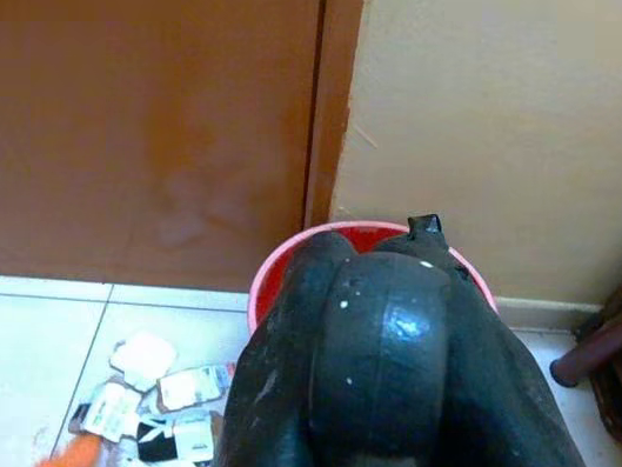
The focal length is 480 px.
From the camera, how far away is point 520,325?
0.879 metres

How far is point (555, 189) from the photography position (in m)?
0.610

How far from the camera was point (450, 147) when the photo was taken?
571mm

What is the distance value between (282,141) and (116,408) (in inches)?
18.98

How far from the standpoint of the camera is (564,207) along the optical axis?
0.635 metres

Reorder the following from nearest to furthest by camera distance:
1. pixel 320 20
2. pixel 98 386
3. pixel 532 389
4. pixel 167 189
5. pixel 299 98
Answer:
pixel 532 389 < pixel 320 20 < pixel 299 98 < pixel 167 189 < pixel 98 386

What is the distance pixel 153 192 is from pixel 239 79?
9.36 inches

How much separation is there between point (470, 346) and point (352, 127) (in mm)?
520

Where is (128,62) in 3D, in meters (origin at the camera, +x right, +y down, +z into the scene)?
(-0.195, -0.183, 0.519)

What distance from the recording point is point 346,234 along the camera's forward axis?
65.1 cm

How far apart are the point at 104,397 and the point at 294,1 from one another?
0.636 metres

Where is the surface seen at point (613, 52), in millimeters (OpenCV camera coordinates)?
(299, -179, 459)

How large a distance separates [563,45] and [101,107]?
1.661ft

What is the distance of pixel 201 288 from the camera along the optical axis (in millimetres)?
882

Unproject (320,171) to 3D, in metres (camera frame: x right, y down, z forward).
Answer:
(0.013, -0.082, 0.625)

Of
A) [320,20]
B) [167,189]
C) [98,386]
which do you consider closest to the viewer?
[320,20]

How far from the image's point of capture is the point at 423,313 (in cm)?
6.0

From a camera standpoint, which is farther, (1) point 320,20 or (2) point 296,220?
(2) point 296,220

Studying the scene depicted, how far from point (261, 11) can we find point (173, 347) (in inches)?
22.27

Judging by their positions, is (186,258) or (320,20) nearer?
(320,20)

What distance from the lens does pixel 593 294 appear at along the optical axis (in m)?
0.807

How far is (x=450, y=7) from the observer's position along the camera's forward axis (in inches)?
17.28

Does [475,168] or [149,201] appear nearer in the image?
[475,168]
